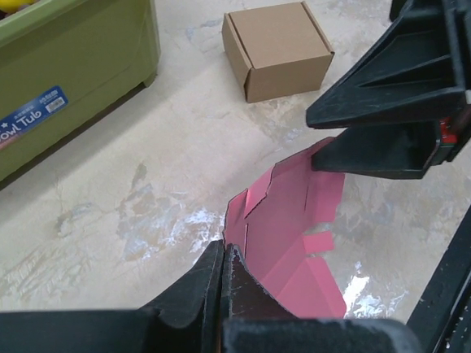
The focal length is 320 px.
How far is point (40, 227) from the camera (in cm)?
33.7
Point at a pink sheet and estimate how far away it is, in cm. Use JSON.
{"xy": [301, 289], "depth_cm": 30.2}
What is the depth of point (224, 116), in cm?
41.4
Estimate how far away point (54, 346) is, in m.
0.031
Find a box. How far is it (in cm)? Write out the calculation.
Location: (280, 52)
Opposite edges: (229, 60), (327, 40)
Apparent size = sqrt((327 - 229)^2 + (60 - 40)^2) = 100 px
Actual size ≈ 12.9 cm
Depth = focal length * actual size / apparent size = 320 * 12.9 / 100 = 41.3 cm
